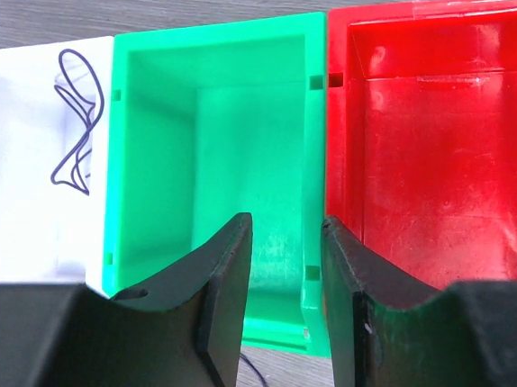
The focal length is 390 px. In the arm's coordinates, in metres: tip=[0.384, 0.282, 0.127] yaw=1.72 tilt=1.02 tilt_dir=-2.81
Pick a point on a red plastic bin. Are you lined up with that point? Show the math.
Red plastic bin: pixel (477, 175)
Where the gripper would land, going straight down: (304, 223)
Error right in the picture ≈ 0.087 m
Error up in the picture ≈ 0.027 m
Picture right, in the arm's axes = (cos(yaw), sin(yaw)) = (cos(1.72), sin(1.72)) = (-0.149, 0.989)
Picture up, in the arm's axes = (-sin(yaw), cos(yaw)) = (-0.989, -0.149)
Move = error right × picture right + error up × picture up = 0.087 × (-0.149, 0.989) + 0.027 × (-0.989, -0.149) = (-0.040, 0.082) m
New position = tip + move = (0.384, 0.282) + (-0.040, 0.082) = (0.344, 0.364) m
Distance to move = √((-0.040)² + 0.082²) = 0.091 m
Lined up (within 0.02 m)? 0.091 ≥ 0.02, so no
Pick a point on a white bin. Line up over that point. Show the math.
White bin: pixel (24, 229)
Where the gripper would land, going straight down: (304, 223)
Error right in the picture ≈ -0.221 m
Error up in the picture ≈ -0.005 m
Picture right, in the arm's axes = (cos(yaw), sin(yaw)) = (cos(1.72), sin(1.72)) = (-0.149, 0.989)
Picture up, in the arm's axes = (-sin(yaw), cos(yaw)) = (-0.989, -0.149)
Move = error right × picture right + error up × picture up = -0.221 × (-0.149, 0.989) + (-0.005) × (-0.989, -0.149) = (0.038, -0.218) m
New position = tip + move = (0.384, 0.282) + (0.038, -0.218) = (0.422, 0.064) m
Distance to move = √(0.038² + (-0.218)²) = 0.221 m
Already lined up (within 0.02 m)? 0.221 ≥ 0.02, so no
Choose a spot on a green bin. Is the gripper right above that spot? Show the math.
Green bin: pixel (218, 134)
Where the gripper would land, going straight down: (304, 223)
Error right in the picture ≈ -0.081 m
Error up in the picture ≈ 0.063 m
Picture right, in the arm's axes = (cos(yaw), sin(yaw)) = (cos(1.72), sin(1.72)) = (-0.149, 0.989)
Picture up, in the arm's axes = (-sin(yaw), cos(yaw)) = (-0.989, -0.149)
Move = error right × picture right + error up × picture up = -0.081 × (-0.149, 0.989) + 0.063 × (-0.989, -0.149) = (-0.050, -0.089) m
New position = tip + move = (0.384, 0.282) + (-0.050, -0.089) = (0.334, 0.193) m
Distance to move = √((-0.050)² + (-0.089)²) = 0.102 m
Lined up (within 0.02 m)? 0.102 ≥ 0.02, so no
